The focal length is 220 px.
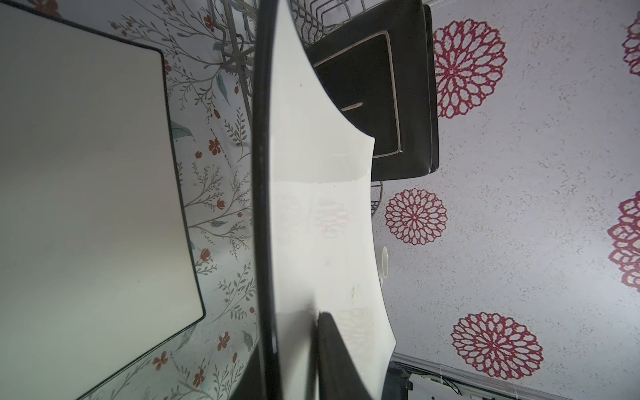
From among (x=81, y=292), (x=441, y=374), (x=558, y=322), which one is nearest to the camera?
(x=81, y=292)

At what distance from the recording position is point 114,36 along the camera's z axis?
0.176 meters

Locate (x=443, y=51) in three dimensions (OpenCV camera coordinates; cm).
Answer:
(36.3, -34.8, 56.5)

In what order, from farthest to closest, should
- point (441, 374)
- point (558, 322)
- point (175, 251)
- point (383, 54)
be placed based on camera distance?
1. point (441, 374)
2. point (558, 322)
3. point (383, 54)
4. point (175, 251)

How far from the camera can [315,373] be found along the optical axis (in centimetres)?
7.6

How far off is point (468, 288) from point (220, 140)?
79.4 centimetres

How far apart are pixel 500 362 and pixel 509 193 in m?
0.496

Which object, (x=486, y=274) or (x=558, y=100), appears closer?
(x=558, y=100)

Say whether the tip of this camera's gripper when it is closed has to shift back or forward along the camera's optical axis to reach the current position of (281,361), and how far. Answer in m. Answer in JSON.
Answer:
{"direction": "back", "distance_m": 0.033}

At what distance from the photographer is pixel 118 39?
178mm

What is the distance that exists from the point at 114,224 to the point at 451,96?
0.726m

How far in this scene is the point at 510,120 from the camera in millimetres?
539

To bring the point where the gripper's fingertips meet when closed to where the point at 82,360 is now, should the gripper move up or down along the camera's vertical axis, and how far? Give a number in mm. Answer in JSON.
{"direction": "down", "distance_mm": 52}

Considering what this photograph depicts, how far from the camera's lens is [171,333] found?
20.1cm

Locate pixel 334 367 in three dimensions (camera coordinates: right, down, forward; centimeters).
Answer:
(1.0, 4.5, 6.3)

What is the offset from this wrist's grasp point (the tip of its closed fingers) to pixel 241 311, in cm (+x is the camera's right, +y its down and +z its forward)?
(-7.1, 7.9, 17.9)

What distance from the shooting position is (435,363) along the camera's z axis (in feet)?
2.556

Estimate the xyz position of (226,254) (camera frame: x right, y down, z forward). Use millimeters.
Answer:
(-85, 61, 259)

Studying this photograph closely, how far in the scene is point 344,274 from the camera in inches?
5.29

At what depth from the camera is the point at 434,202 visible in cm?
66.1

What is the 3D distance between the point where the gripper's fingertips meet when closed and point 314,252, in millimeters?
30

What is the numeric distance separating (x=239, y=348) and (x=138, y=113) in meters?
0.256

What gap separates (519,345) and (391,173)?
29.20 inches

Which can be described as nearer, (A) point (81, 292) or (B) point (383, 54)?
(A) point (81, 292)

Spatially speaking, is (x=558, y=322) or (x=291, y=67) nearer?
(x=291, y=67)

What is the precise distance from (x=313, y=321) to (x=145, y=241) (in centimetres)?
16.6

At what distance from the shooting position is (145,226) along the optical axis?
0.614 feet
